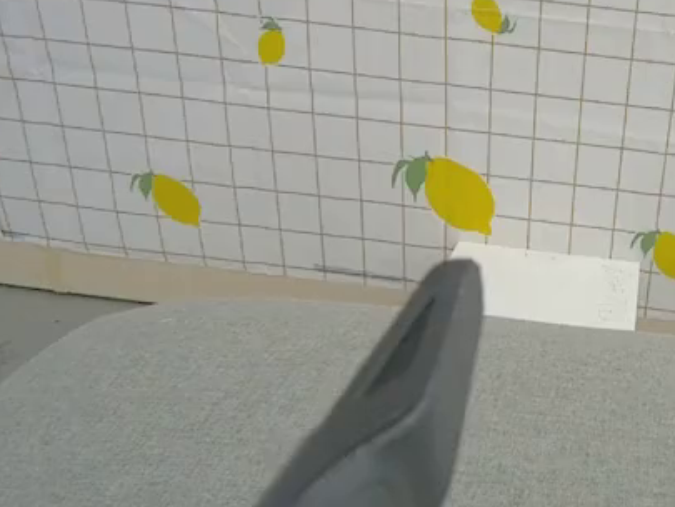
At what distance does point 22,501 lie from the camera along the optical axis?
0.373 m

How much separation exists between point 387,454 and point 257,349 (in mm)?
370

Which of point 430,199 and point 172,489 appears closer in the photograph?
point 172,489

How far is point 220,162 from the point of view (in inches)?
41.09

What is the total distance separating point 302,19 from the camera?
921 mm

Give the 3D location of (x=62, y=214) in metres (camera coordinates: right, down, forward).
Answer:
(-0.326, -0.051, 1.160)

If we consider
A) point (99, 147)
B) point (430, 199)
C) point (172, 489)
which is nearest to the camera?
point (172, 489)

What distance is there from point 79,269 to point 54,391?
2.535ft

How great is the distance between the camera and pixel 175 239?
1121 mm

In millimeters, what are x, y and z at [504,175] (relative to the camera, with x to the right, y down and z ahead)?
(184, -90, 924)

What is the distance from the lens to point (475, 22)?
2.801 ft

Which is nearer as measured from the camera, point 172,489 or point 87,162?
point 172,489

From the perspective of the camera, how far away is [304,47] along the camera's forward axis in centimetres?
93.6

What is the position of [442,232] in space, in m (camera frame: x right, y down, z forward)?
(0.121, -0.026, 0.987)

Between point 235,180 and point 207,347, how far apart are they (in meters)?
0.607

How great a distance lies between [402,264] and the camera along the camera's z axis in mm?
1030

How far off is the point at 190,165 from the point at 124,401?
0.661 meters

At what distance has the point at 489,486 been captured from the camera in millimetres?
328

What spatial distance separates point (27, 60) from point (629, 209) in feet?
2.308

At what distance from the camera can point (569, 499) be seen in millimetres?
314

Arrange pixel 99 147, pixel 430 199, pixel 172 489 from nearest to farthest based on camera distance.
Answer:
pixel 172 489, pixel 430 199, pixel 99 147

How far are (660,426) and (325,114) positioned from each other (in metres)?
0.678
